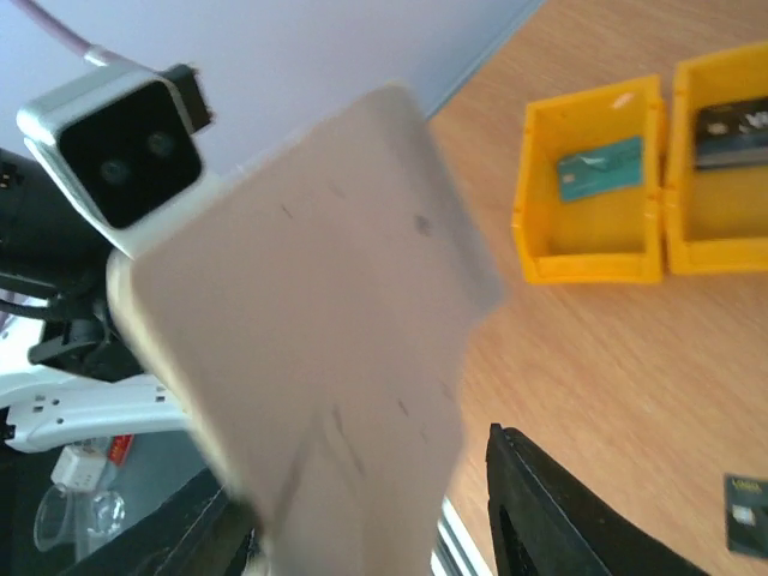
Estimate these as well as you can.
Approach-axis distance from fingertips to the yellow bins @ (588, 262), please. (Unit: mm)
Roughly 322 millimeters ahead of the tips.

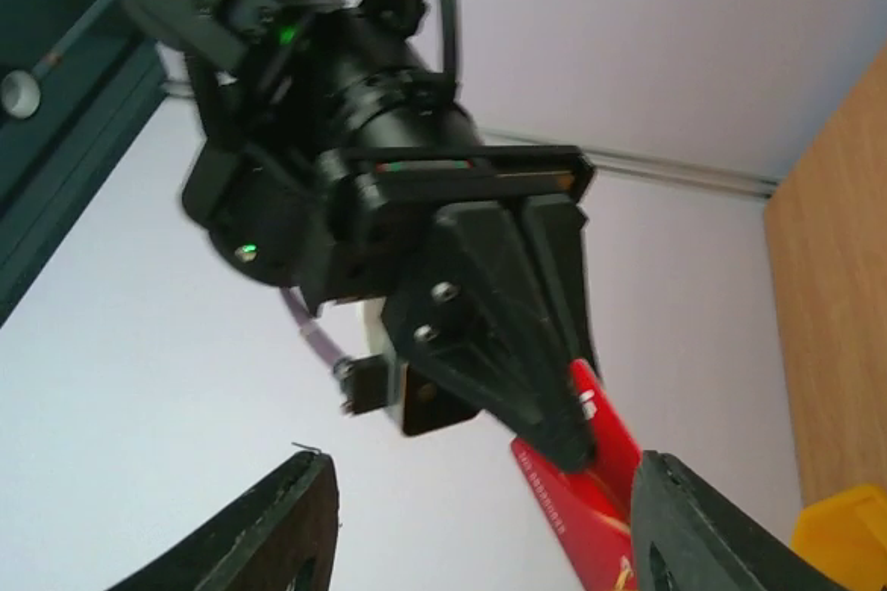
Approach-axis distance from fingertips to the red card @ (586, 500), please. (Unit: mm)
Roughly 49 millimeters ahead of the tips.

